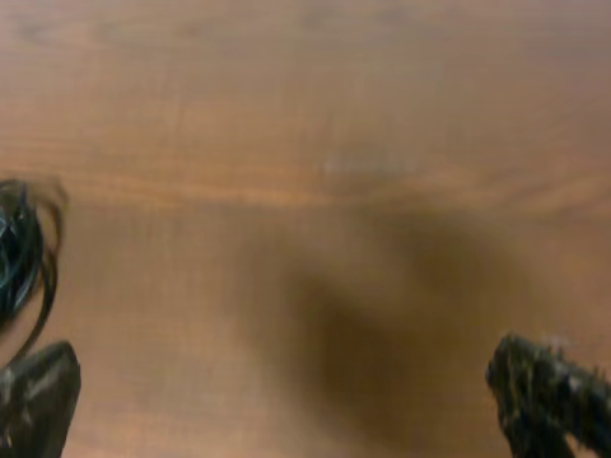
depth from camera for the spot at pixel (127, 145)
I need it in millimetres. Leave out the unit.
360

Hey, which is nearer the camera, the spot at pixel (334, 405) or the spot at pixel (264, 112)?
spot at pixel (334, 405)

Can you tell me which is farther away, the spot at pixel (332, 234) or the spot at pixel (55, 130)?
spot at pixel (55, 130)

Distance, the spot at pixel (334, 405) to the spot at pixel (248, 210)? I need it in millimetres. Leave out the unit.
155

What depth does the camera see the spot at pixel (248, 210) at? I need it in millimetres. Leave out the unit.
325

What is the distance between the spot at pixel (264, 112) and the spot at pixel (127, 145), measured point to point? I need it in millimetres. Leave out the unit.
128

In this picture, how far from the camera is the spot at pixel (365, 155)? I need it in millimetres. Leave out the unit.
357

